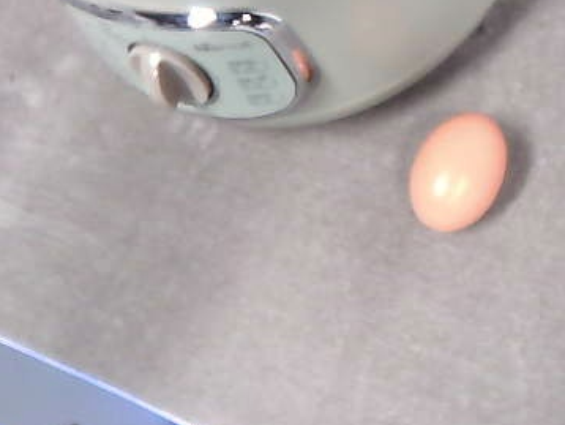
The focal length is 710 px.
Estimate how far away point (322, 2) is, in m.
0.286
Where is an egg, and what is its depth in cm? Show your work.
Pixel: (456, 174)
Edge pixels: (430, 229), (486, 116)
Size in the image = √((486 − 430)² + (229 − 116)²) = 126 px
Real size ≈ 5.9 cm
Depth = focal length × real size / size in the image = 710 × 5.9 / 126 = 33.2 cm
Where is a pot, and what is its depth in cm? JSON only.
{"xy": [325, 11], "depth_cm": 29.1}
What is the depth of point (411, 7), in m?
0.310
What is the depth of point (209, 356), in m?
0.382
